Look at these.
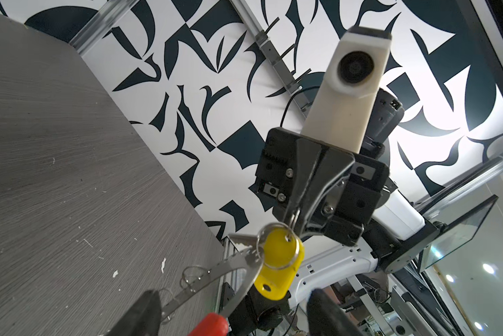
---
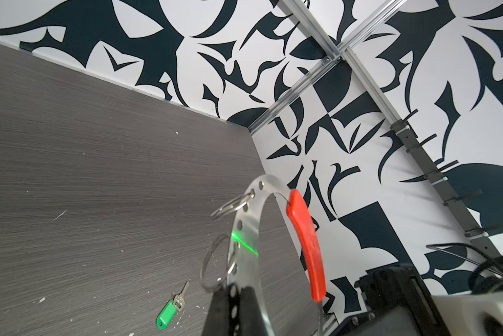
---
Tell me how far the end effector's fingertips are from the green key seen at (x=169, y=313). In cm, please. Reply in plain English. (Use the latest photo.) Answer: The gap is 38.7 cm.
